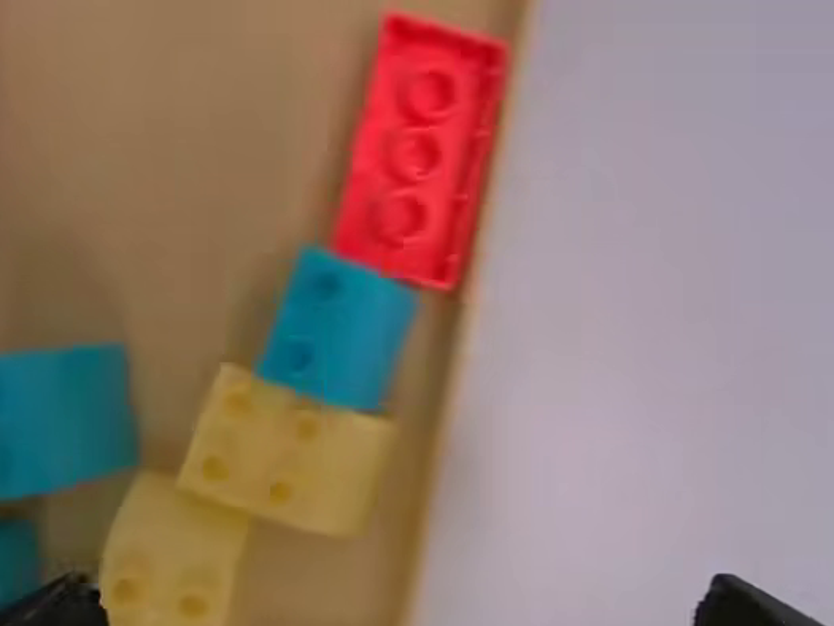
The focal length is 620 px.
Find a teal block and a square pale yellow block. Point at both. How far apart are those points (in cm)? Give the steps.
Teal block: at (343, 320), depth ≈ 14.4 cm
Square pale yellow block: at (285, 458), depth ≈ 15.3 cm
Difference in the image plane ≈ 3.6 cm
Depth difference = 15.3 - 14.4 = 0.9 cm
Total distance = √(difference in the image plane² + depth difference²) = √(3.6² + 0.9²) = 3.7 cm
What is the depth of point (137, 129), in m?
0.17
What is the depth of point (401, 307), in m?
0.15
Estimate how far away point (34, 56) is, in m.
0.16
